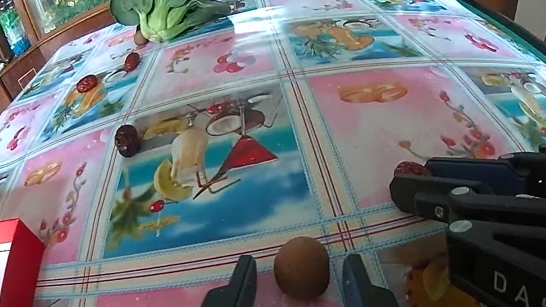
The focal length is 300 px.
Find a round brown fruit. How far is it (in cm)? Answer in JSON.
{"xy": [301, 275], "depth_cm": 11.0}
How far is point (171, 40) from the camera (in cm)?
33.2
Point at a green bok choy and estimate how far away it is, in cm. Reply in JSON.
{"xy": [166, 4], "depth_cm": 29.7}
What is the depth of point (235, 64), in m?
0.26
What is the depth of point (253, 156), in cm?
17.8
